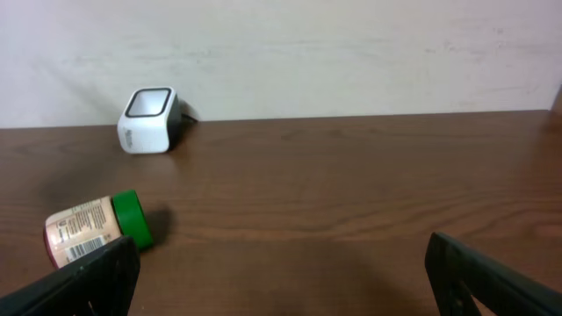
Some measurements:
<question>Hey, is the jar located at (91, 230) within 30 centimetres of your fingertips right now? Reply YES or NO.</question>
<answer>YES</answer>
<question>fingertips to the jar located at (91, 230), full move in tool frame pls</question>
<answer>left: 17.3 centimetres, down: 9.9 centimetres, forward: 13.6 centimetres</answer>
